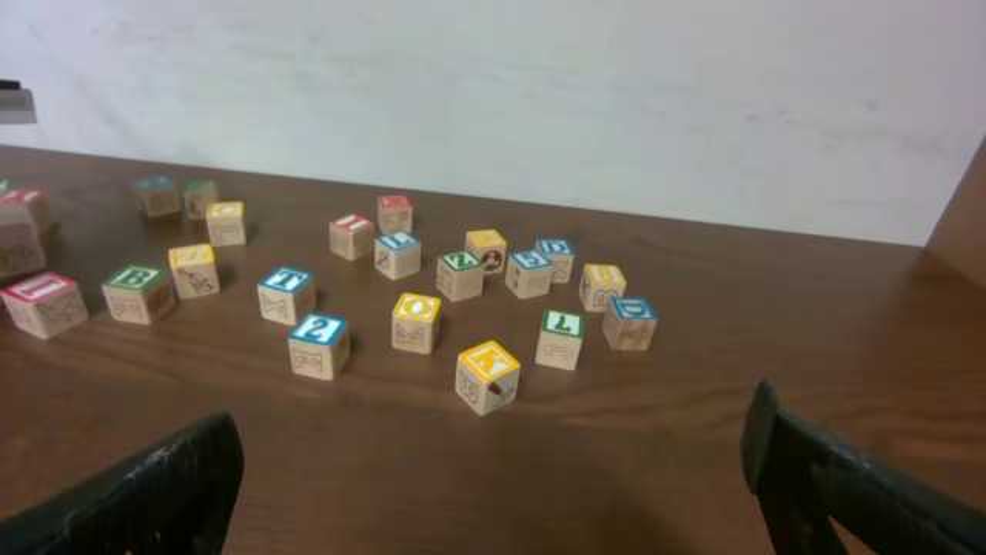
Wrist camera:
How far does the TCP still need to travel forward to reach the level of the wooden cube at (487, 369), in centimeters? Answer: Something like 18.6 centimeters.
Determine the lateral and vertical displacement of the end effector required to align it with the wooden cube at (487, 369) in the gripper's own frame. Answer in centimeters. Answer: To line the gripper up with the wooden cube at (487, 369) in its own frame, it should move 0.2 centimeters to the left and 11.0 centimeters down.
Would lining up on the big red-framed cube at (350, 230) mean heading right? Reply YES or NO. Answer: NO
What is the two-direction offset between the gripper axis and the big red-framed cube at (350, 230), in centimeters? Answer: It's 12.6 centimeters to the left and 7.8 centimeters down in the gripper's frame.
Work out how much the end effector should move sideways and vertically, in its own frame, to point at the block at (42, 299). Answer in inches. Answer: To line the gripper up with the block at (42, 299) in its own frame, it should move 11.6 inches to the left and 3.1 inches down.
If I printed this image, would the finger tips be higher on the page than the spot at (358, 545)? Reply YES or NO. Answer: YES.
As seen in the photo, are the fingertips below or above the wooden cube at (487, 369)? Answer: The fingertips appear below the wooden cube at (487, 369) in the photo.
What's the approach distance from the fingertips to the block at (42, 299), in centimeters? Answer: That'd be 21.6 centimeters.
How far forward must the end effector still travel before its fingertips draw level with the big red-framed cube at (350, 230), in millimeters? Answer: 351 millimeters from the fingertips.
